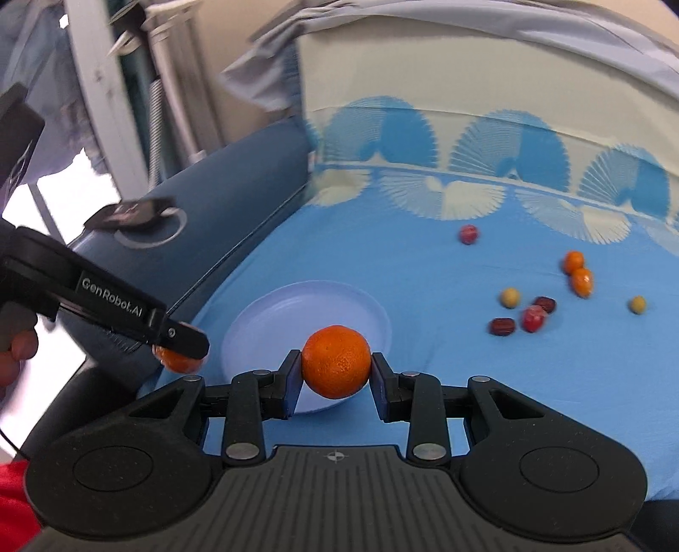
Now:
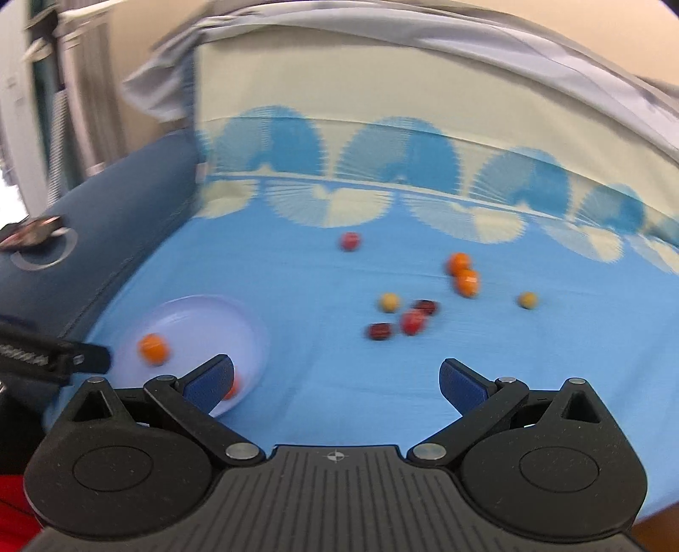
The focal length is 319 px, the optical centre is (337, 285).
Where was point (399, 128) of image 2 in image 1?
[509, 121]
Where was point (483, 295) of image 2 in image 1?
[597, 295]
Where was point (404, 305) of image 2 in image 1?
[525, 301]
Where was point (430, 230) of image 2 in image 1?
[544, 226]
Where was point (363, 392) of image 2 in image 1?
hidden
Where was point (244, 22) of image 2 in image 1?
[343, 13]
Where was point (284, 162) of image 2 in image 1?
[396, 153]
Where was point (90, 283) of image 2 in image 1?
[199, 265]
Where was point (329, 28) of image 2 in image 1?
[431, 19]
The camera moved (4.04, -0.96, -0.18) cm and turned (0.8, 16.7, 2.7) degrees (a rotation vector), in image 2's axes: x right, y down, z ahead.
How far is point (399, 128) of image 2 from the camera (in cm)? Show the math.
In image 1: (509, 121)
Lens distortion: too large to triangulate
Depth ~ 59.2 cm
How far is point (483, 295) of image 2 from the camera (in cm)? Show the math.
In image 1: (597, 295)
Lens distortion: too large to triangulate
Depth ~ 43.3 cm
